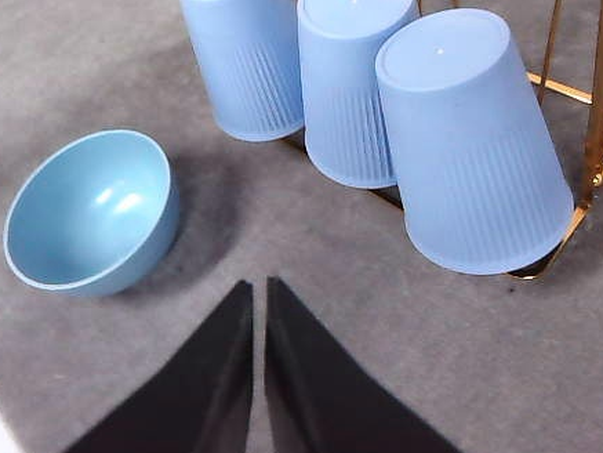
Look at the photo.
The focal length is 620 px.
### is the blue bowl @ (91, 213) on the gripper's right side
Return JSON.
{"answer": false}

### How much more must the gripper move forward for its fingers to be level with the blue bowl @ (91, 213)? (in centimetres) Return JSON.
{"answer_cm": 30.1}

